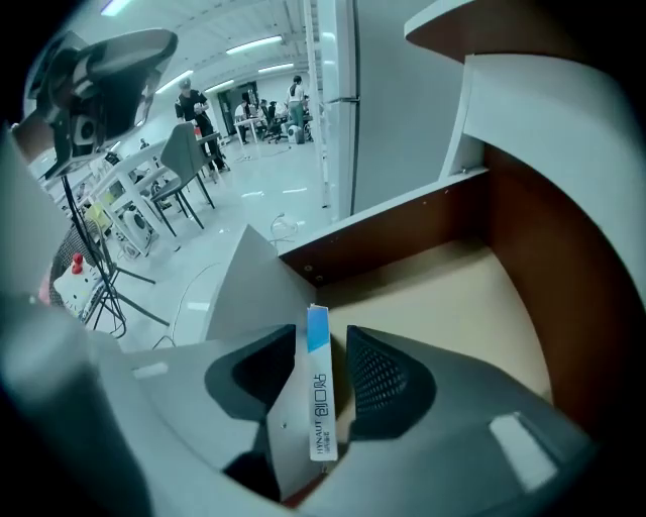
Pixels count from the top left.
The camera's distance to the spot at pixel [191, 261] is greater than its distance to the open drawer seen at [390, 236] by 686 mm.
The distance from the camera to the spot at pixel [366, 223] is 150 mm.
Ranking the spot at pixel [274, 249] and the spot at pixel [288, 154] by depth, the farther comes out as the spot at pixel [288, 154].
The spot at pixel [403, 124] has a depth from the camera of 350 mm.
